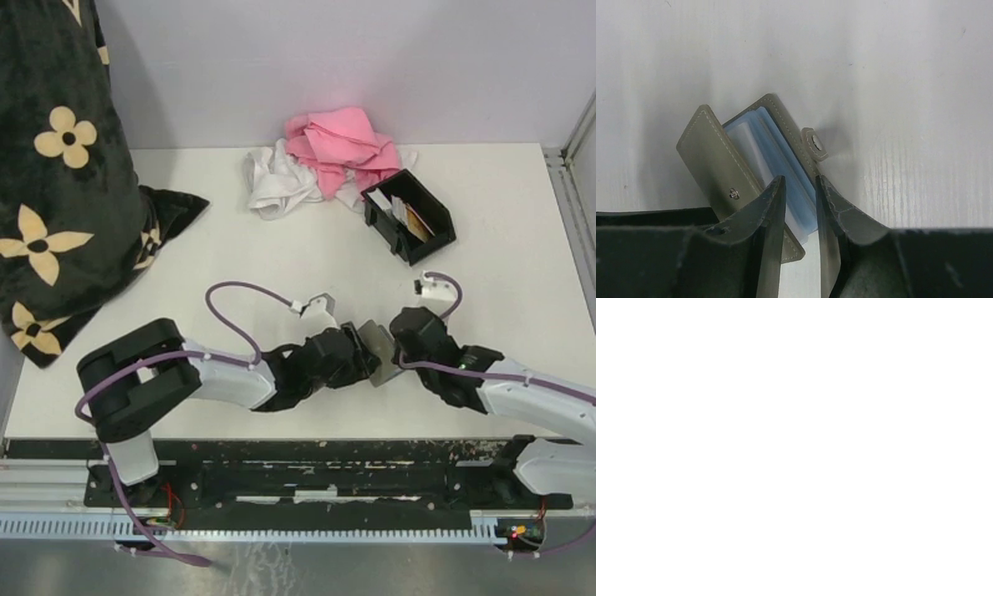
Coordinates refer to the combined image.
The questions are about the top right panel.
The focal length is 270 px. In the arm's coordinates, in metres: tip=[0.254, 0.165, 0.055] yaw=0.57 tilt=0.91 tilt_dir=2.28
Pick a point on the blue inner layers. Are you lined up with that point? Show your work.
Blue inner layers: at (789, 156)
Where the gripper would land if lowered vertically: (806, 176)
Gap right in the picture ≈ -0.012 m
Gap up in the picture ≈ 0.013 m
Picture right, in the arm's axes = (cos(yaw), sin(yaw)) = (cos(0.57), sin(0.57)) = (0.842, 0.540)
Picture up, in the arm's axes = (-sin(yaw), cos(yaw)) = (-0.540, 0.842)
Move = gap right · picture right + gap up · picture up = -0.012 · (0.842, 0.540) + 0.013 · (-0.540, 0.842) = (-0.017, 0.004) m
Goal = tip + move = (0.254, 0.165) + (-0.017, 0.004) = (0.237, 0.169) m
Distance to move = √((-0.017)² + 0.004²) = 0.017 m
Lined up (within 0.02 m)? 0.017 < 0.02, so yes
